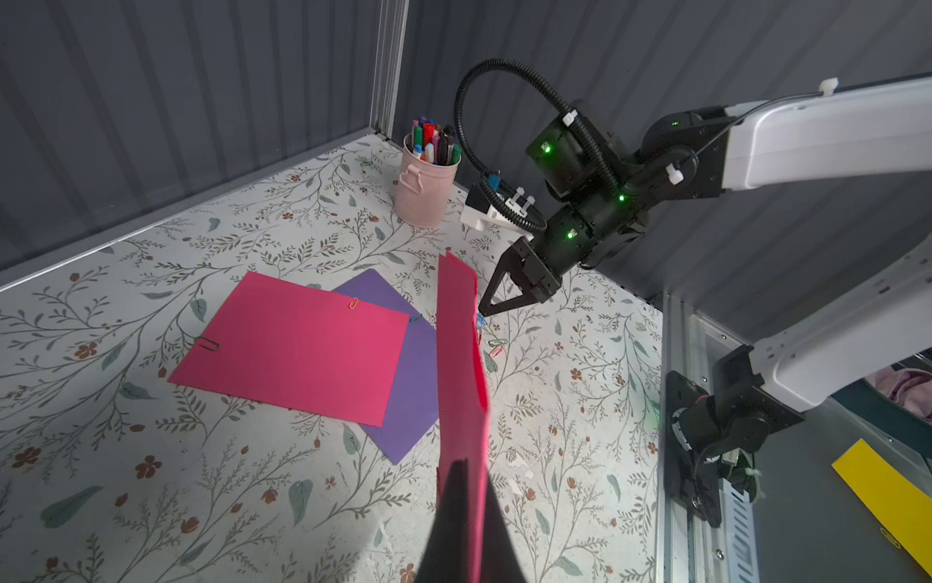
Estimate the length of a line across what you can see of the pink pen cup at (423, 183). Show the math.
Real size ≈ 8.6 cm
Edges: (399, 177), (451, 190)
Apparent size = √((451 − 399)² + (190 − 177)²) = 54 px
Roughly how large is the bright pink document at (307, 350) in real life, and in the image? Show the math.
Real size ≈ 21.0 cm
Edges: (207, 326), (394, 372)
Apparent size = √((394 − 207)² + (372 − 326)²) = 193 px
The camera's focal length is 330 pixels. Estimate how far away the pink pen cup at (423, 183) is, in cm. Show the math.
Distance = focal length × real size ÷ apparent size = 330 × 8.6 ÷ 54 = 52.6 cm
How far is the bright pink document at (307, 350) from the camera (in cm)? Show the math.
Distance = focal length × real size ÷ apparent size = 330 × 21.0 ÷ 193 = 35.9 cm
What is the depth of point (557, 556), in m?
0.33
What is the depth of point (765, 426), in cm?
37.5
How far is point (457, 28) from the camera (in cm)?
60.3
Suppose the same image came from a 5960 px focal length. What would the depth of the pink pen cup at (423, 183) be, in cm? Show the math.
Distance = focal length × real size ÷ apparent size = 5960 × 8.6 ÷ 54 = 949.2 cm
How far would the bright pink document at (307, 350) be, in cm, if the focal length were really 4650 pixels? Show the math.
Distance = focal length × real size ÷ apparent size = 4650 × 21.0 ÷ 193 = 506.0 cm
